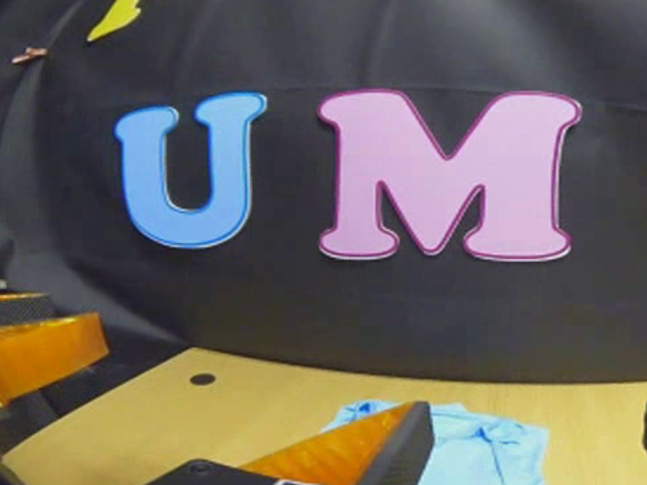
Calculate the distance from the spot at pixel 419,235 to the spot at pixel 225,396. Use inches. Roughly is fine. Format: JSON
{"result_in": 22}
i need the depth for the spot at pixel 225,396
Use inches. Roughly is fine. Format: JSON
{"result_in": 30}
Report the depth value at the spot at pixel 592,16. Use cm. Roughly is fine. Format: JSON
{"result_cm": 37}
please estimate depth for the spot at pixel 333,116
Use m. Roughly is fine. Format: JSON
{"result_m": 0.57}
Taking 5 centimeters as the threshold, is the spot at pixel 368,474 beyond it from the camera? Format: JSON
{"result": true}
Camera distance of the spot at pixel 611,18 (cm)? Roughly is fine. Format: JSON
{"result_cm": 36}
